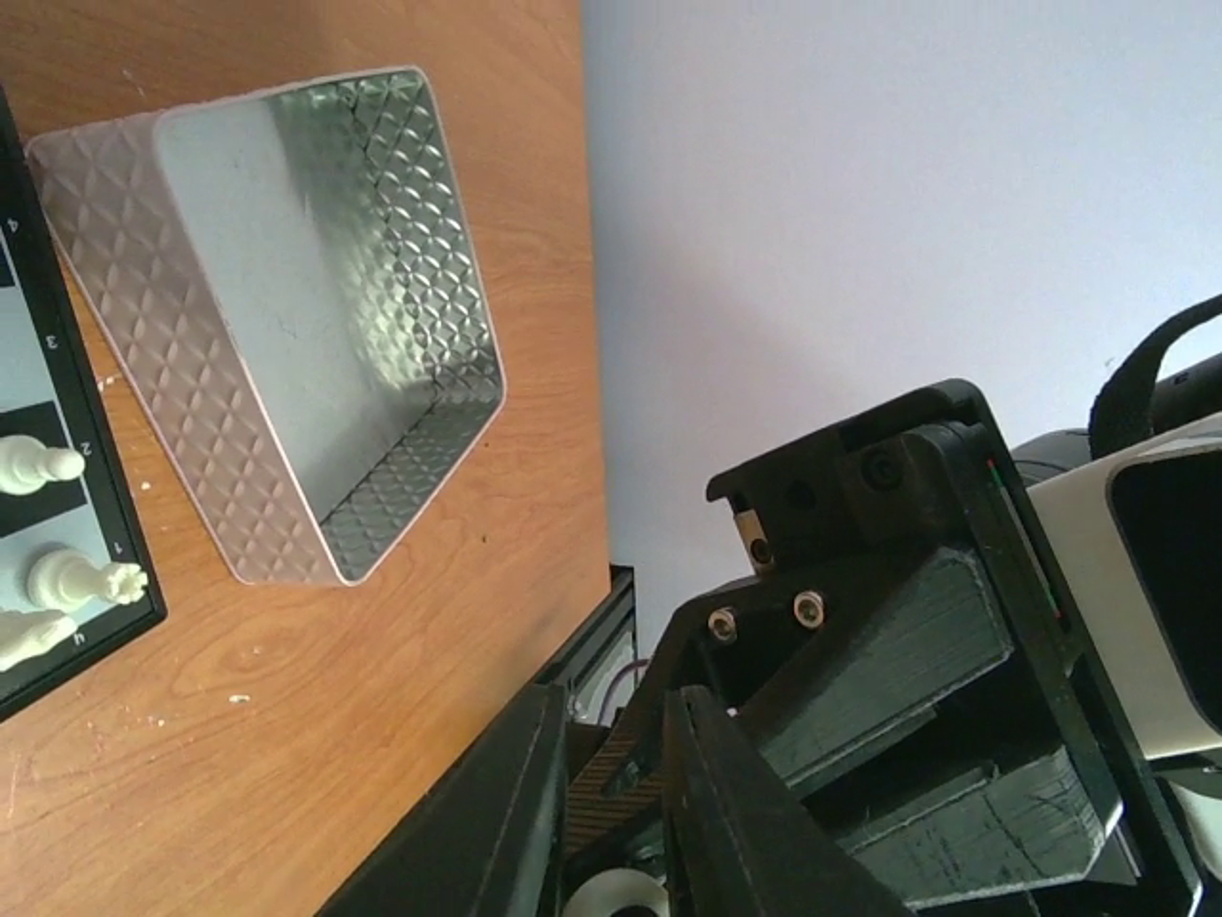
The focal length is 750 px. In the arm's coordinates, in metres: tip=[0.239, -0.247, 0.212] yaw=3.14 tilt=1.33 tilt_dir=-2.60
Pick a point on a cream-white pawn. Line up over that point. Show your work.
Cream-white pawn: pixel (31, 640)
Going straight down, the gripper lands: left of the picture
Error right in the picture: about 0.037 m
Error up in the picture: about 0.000 m
Picture right, in the arm's axes = (cos(yaw), sin(yaw)) = (cos(3.14), sin(3.14)) = (-1.000, 0.002)
Picture up, in the arm's axes = (-sin(yaw), cos(yaw)) = (-0.002, -1.000)
Move = error right * picture right + error up * picture up = 0.037 * (-1.000, 0.002) + 0.000 * (-0.002, -1.000) = (-0.037, 0.000) m
New position = tip + move = (0.239, -0.247) + (-0.037, 0.000) = (0.202, -0.247) m
Length of the move = sqrt((-0.037)^2 + 0.000^2) = 0.037 m
Already lined up (within 0.02 m)? 0.037 >= 0.02, so no
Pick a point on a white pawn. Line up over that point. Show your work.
White pawn: pixel (31, 463)
Going straight down, the gripper lands: left of the picture
Error right in the picture: about 0.046 m
Error up in the picture: about 0.044 m
Picture right, in the arm's axes = (cos(yaw), sin(yaw)) = (cos(3.14), sin(3.14)) = (-1.000, 0.002)
Picture up, in the arm's axes = (-sin(yaw), cos(yaw)) = (-0.002, -1.000)
Move = error right * picture right + error up * picture up = 0.046 * (-1.000, 0.002) + 0.044 * (-0.002, -1.000) = (-0.046, -0.044) m
New position = tip + move = (0.239, -0.247) + (-0.046, -0.044) = (0.193, -0.291) m
Length of the move = sqrt((-0.046)^2 + (-0.044)^2) = 0.064 m
Already lined up (within 0.02 m)? 0.064 >= 0.02, so no
